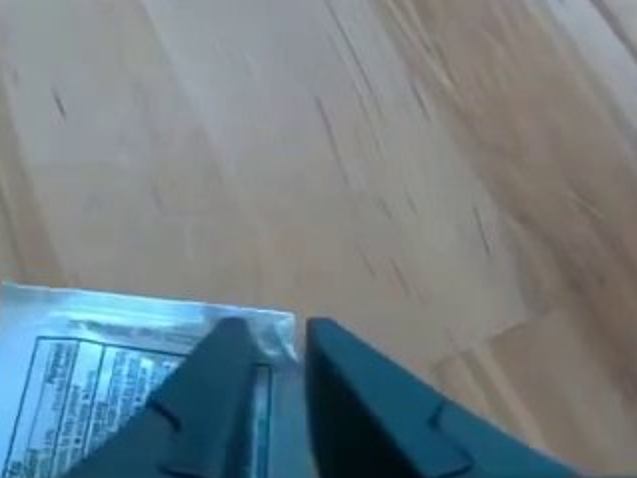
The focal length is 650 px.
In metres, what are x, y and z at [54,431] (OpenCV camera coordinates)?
(-0.037, 0.027, 0.086)

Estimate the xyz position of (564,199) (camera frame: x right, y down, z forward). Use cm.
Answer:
(4.0, -0.7, 11.5)

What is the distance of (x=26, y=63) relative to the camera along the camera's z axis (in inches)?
4.07

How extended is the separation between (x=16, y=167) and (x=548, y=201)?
88mm

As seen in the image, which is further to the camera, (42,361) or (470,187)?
(470,187)

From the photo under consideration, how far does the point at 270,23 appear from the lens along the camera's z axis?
0.113 m

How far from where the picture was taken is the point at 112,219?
0.100 metres

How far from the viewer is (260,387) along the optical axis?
95 mm

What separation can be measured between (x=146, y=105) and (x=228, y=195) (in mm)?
21

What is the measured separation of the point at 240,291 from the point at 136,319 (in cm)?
1.7

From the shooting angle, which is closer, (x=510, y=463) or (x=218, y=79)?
(x=510, y=463)

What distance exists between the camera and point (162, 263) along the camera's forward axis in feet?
0.327

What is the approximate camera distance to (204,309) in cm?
10.0

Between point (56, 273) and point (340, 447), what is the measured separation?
1.96 inches

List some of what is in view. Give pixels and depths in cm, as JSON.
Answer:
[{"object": "packet", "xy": [78, 411], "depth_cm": 8.7}, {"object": "table", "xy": [410, 111], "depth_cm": 11.4}]

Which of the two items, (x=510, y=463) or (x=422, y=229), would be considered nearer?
(x=510, y=463)

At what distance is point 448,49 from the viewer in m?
0.118

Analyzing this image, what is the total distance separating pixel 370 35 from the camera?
116 millimetres
